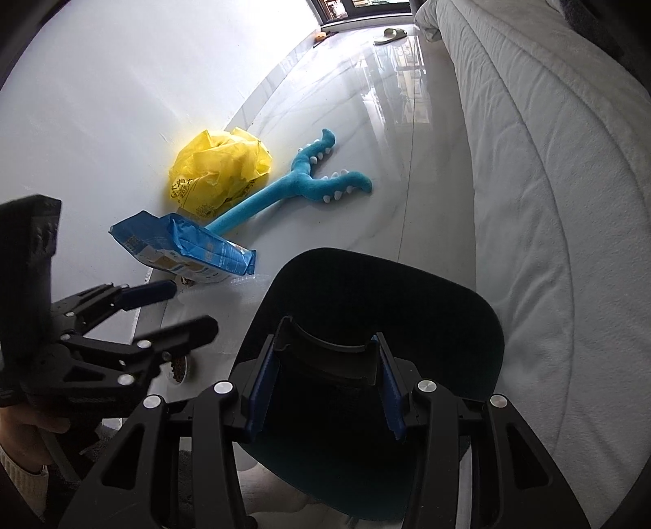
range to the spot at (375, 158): 609 mm
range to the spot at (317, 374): 106 mm
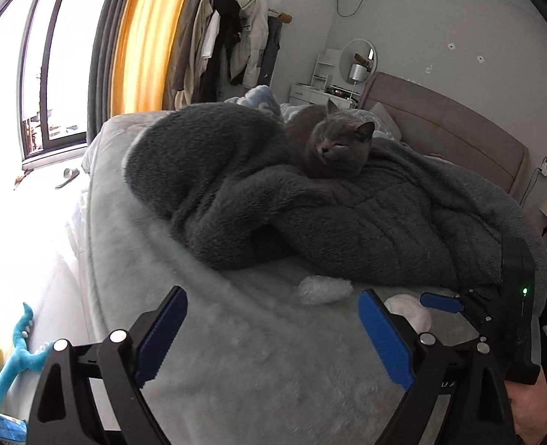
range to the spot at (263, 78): 1631 mm
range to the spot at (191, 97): 1359 mm
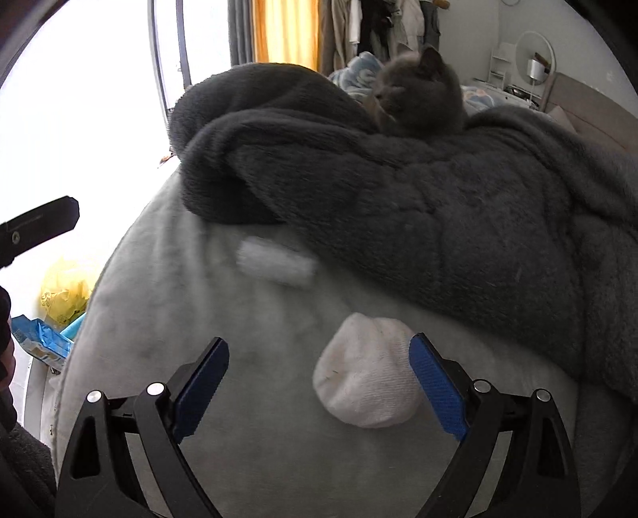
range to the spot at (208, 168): 200 mm
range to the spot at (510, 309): 137 mm
